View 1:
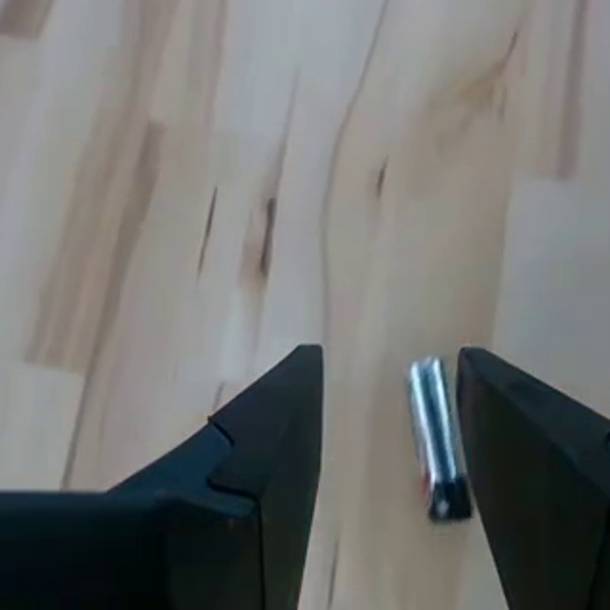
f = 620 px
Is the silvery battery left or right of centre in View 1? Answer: right
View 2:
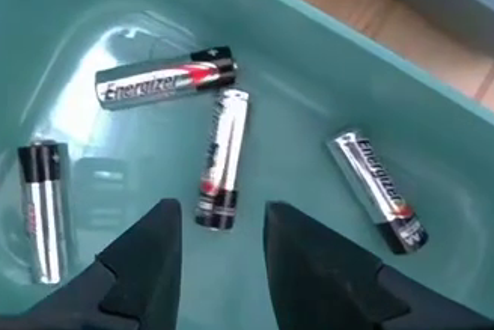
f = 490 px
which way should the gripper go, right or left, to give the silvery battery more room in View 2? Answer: right
